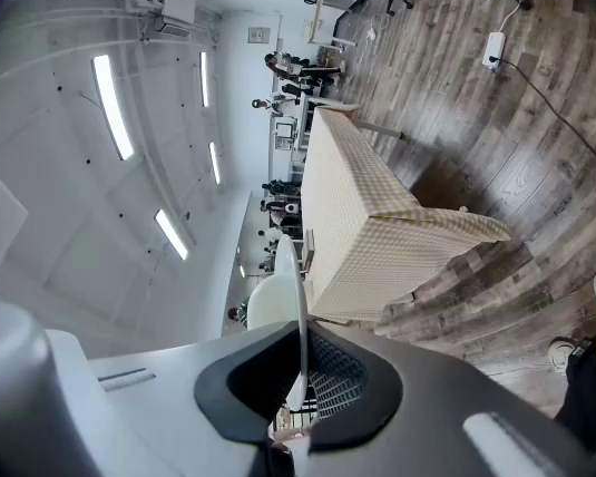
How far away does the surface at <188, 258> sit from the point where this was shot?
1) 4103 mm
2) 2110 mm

1

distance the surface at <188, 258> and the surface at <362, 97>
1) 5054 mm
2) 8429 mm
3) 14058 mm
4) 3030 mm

1

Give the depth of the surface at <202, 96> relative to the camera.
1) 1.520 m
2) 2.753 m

2

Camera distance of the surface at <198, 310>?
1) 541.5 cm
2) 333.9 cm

2

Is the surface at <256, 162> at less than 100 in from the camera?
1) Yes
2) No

2

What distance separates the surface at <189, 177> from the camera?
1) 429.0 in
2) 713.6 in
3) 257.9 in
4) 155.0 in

4

